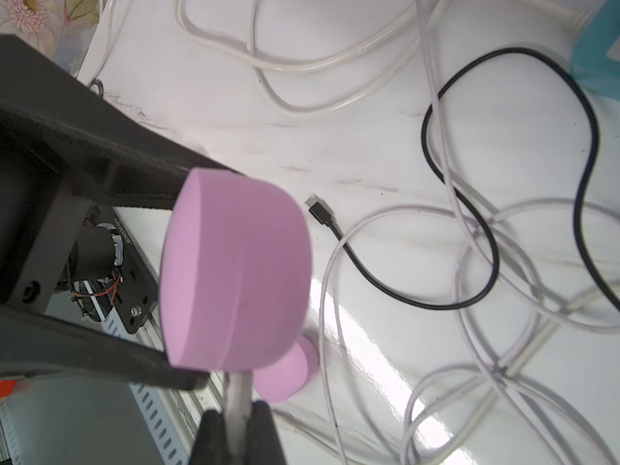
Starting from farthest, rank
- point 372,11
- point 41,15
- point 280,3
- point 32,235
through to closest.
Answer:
point 41,15, point 280,3, point 372,11, point 32,235

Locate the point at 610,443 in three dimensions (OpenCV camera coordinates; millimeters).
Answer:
(152, 103, 250)

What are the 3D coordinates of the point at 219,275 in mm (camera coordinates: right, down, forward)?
(-18, 8, 72)

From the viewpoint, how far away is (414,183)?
0.961ft

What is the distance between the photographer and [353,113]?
31.3cm

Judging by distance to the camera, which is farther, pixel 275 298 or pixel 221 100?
pixel 221 100

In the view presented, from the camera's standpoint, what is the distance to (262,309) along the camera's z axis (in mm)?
77

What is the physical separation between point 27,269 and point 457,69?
0.276 metres

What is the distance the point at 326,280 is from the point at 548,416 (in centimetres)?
14.8

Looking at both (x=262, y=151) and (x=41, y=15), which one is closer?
(x=262, y=151)

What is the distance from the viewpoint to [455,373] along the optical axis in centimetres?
27.5

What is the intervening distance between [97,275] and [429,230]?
14.40 inches

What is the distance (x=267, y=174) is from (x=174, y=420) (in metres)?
0.270

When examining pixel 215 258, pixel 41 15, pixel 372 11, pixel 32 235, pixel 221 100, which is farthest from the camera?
pixel 41 15

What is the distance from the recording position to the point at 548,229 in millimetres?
260

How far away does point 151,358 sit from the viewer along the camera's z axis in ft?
0.316

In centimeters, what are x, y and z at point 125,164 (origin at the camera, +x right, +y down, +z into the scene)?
(-4.7, -1.6, 9.0)

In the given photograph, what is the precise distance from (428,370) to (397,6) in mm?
241

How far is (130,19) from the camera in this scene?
44.5 cm

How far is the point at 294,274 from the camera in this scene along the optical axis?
3.17 inches

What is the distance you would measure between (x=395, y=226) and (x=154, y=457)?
0.360 meters

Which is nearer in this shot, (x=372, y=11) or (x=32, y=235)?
(x=32, y=235)

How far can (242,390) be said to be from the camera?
0.280 feet
